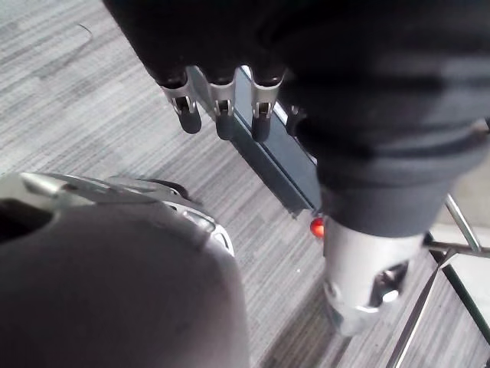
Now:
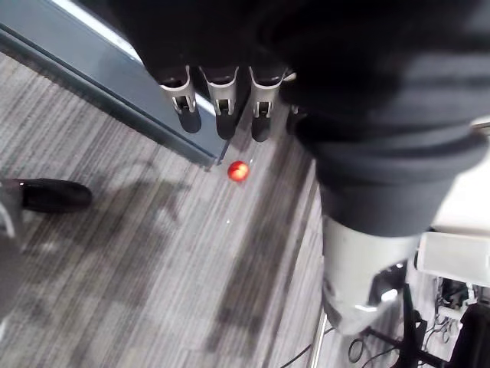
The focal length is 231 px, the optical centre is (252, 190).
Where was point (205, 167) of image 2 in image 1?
[293, 214]
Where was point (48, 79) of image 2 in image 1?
[209, 118]
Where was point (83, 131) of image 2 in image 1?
[217, 159]
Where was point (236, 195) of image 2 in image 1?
[312, 248]
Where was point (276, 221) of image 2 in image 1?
hidden
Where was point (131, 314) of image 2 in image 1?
hidden
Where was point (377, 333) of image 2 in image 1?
out of view
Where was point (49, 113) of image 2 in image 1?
[201, 141]
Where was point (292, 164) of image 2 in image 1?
hidden
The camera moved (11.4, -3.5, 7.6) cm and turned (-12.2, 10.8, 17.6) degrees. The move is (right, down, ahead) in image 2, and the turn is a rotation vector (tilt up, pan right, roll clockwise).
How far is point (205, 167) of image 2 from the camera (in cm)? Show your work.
Match in image 1: (293, 214)
Lens distortion: small
Corrected for the turn = (293, 214) rotated by (12.2, -10.8, -17.6) degrees = (247, 158)
Parallax in x = 247 − 205 = 42 px
Pixels from centre = 247 − 252 = -5 px
Depth = (focal length × move right − pixels from centre × move ahead) ÷ parallax = (231 × 11.4 − (-5) × 7.6) ÷ 42 = (2633.4 − (-38)) ÷ 42 = 2671.4 ÷ 42 = 63.6 cm
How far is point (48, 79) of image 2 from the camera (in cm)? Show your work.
Match in image 1: (209, 118)
Lens distortion: small
Corrected for the turn = (209, 118) rotated by (12.2, -10.8, -17.6) degrees = (124, 80)
Parallax in x = 124 − 48 = 76 px
Pixels from centre = 124 − 252 = -128 px
Depth = (focal length × move right − pixels from centre × move ahead) ÷ parallax = (231 × 11.4 − (-128) × 7.6) ÷ 76 = (2633.4 − (-972.8)) ÷ 76 = 3606.2 ÷ 76 = 47.4 cm
